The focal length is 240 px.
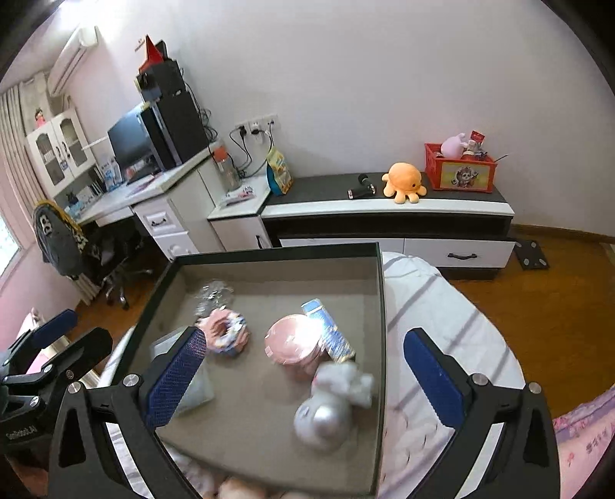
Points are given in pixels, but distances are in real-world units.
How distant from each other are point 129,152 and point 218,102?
2.361 ft

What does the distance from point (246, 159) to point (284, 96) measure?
17.18 inches

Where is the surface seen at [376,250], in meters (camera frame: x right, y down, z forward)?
(0.079, -0.013, 0.245)

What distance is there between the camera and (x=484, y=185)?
2.689 feet

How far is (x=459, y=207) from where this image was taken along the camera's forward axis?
31.81 inches

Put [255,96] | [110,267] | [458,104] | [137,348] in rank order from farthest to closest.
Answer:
[110,267]
[255,96]
[458,104]
[137,348]

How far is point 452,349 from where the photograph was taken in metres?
0.188

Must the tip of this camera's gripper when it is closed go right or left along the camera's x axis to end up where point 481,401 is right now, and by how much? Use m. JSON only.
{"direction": "right", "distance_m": 0.055}

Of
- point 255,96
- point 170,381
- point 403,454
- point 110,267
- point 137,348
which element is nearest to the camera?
point 170,381

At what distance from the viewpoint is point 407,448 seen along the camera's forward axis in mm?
139

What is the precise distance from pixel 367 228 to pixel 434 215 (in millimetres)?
304

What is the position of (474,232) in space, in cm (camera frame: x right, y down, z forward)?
(76.2, -13.9, 84.6)

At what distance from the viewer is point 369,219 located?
3.204 feet

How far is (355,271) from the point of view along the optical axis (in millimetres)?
271

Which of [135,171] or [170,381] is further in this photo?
[135,171]

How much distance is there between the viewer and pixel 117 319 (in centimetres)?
138.3

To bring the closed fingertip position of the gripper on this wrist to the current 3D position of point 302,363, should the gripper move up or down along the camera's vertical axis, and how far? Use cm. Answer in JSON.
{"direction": "down", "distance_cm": 4.3}

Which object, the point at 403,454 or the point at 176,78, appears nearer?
the point at 403,454

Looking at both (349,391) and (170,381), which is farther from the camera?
(349,391)

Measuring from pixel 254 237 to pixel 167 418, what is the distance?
113.7 cm

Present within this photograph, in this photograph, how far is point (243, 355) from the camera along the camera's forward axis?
24.1 centimetres

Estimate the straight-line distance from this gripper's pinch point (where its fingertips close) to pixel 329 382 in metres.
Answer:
0.061

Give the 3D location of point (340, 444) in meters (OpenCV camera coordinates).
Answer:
(0.029, 0.139, 0.141)

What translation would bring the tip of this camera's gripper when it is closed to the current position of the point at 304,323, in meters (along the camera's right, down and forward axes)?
(0.000, 0.013, 0.065)

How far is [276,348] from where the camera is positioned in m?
0.183

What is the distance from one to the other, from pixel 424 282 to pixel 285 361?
18.3 cm

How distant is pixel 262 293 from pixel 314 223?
2.660 ft
